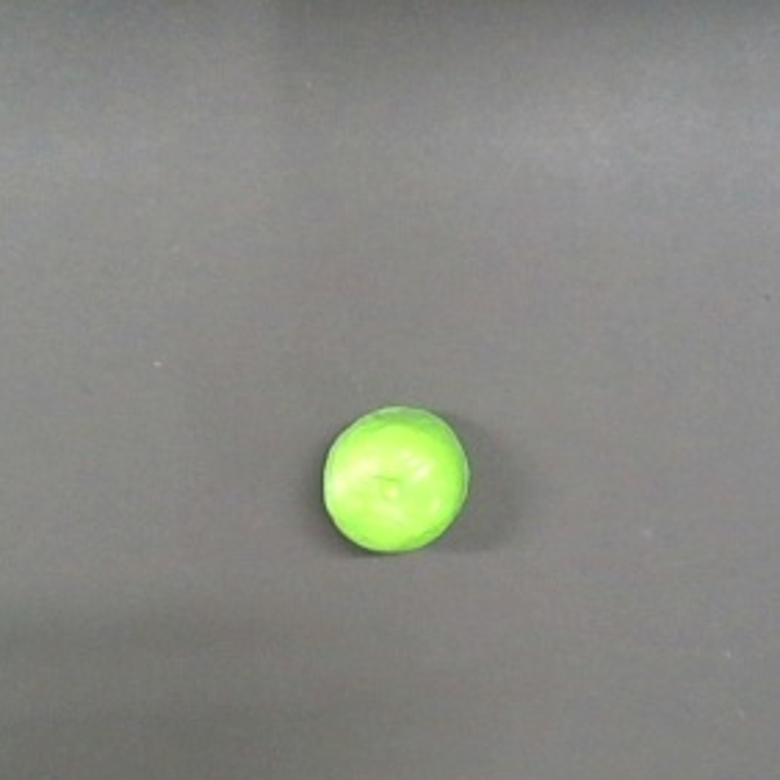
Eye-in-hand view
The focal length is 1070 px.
Q: Confirm or deny: the apple seen at <399, 479> is wider than 1.3 inches. Reply YES or NO.
A: YES.
Q: How far away from the viewer does the apple seen at <399, 479> sit? Give it in inches.
A: 21.2 inches.
